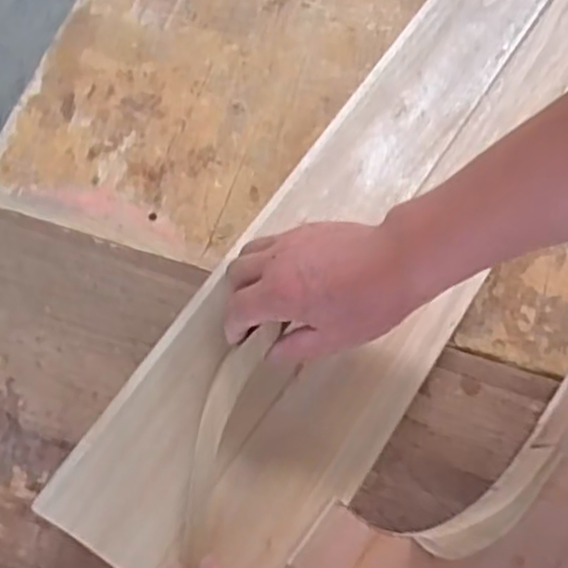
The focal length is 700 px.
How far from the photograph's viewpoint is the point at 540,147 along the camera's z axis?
0.386 m

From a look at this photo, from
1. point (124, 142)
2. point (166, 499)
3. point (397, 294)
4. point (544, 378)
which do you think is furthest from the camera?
point (124, 142)

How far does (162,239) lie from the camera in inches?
24.90

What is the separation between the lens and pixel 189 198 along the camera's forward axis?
644 mm

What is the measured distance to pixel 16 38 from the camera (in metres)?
1.665

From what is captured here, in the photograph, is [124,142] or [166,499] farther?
[124,142]

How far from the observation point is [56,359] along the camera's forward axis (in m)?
0.596

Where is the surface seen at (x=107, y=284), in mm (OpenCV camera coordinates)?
(-154, -2, 620)

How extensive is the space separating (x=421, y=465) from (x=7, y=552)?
1.035 feet

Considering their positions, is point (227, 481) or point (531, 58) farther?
point (531, 58)

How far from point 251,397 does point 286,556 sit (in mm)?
106

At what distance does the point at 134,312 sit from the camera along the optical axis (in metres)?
0.610

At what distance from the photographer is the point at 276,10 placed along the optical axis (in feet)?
2.361

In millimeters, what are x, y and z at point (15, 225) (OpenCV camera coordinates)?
(-245, -54, 638)

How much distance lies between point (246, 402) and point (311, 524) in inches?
3.63

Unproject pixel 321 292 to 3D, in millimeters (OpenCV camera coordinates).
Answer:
(23, 4, 447)

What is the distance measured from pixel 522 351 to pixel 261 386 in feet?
0.736

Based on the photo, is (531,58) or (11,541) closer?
(11,541)

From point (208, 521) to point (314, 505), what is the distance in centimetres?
7.4

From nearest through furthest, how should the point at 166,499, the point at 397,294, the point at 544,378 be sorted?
1. the point at 397,294
2. the point at 166,499
3. the point at 544,378

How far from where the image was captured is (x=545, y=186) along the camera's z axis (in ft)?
1.246

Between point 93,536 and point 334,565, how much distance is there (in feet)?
0.526

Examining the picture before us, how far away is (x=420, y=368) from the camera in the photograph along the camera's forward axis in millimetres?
548
